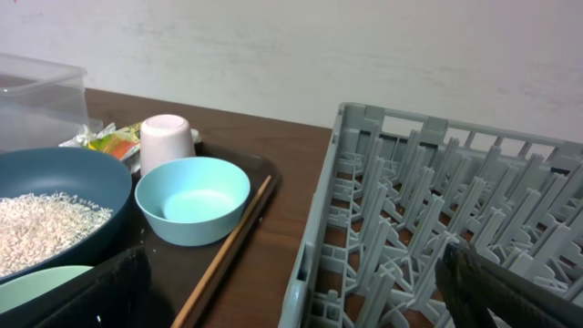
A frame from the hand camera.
[request] After a 80 millimetres push forward along its pointing axis, is the end effector still shy of the rice?
[reply] yes
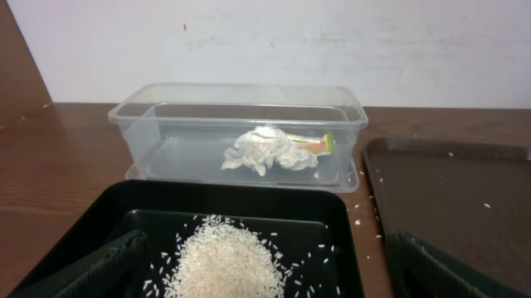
[request] After a 170 millimetres push forward along its pointing axis, is the end effector still shy of the white tissue?
[reply] yes
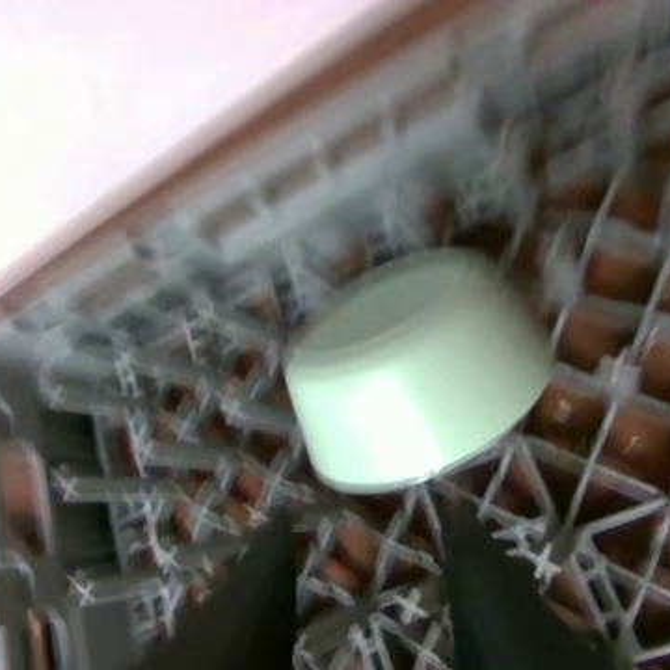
[request] After a 74 millimetres push forward along its pointing axis, is the end effector still shy of the small bowl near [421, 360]?
[reply] yes
